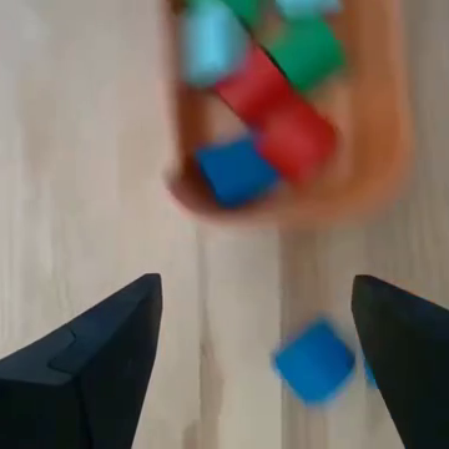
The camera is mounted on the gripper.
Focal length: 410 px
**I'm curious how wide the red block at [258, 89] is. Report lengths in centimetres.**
Approx. 3.1 cm.

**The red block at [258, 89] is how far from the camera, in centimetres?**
Approx. 20.7 cm.

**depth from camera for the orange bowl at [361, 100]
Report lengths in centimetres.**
Approx. 21.8 cm.

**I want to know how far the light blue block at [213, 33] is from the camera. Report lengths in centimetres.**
Approx. 20.9 cm.

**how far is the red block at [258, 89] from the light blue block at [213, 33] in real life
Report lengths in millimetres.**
Approx. 38 mm.

